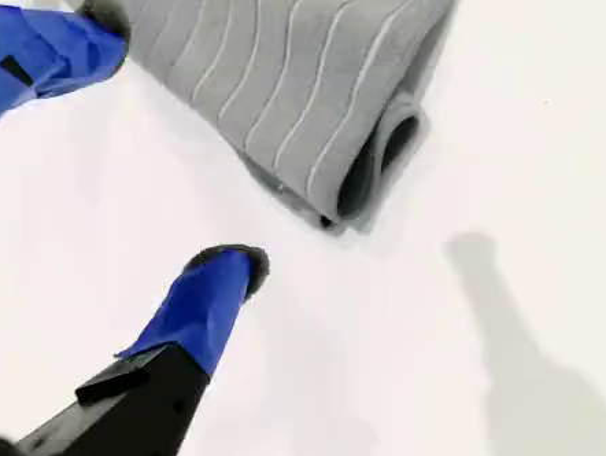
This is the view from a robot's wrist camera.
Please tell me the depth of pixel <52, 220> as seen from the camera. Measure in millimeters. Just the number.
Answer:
442
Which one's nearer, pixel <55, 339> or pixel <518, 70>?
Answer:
pixel <518, 70>
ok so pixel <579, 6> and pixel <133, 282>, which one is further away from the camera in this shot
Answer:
pixel <133, 282>
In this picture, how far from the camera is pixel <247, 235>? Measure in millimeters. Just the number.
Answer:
319
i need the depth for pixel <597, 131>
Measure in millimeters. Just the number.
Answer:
211
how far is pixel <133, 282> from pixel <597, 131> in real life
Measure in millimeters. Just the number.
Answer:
270
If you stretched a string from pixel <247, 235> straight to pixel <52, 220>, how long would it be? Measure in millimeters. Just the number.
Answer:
195
